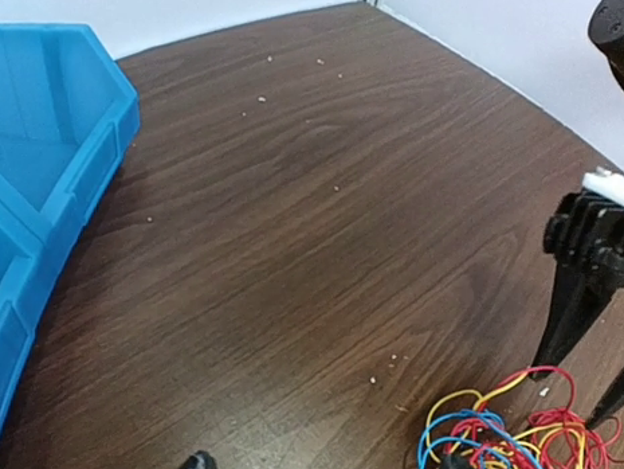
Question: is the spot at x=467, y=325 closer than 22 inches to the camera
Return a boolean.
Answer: true

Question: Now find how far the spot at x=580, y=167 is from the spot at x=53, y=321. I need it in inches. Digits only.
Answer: 21.2

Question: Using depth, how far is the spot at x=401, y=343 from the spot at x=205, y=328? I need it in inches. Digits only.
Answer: 4.9

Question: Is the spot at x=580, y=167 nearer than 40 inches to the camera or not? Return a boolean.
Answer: true

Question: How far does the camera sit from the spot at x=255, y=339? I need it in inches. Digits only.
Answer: 10.6

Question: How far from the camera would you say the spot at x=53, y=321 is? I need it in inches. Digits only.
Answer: 9.9

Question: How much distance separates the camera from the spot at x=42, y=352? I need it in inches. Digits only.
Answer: 9.3

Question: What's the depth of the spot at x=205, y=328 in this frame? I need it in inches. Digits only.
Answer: 10.6

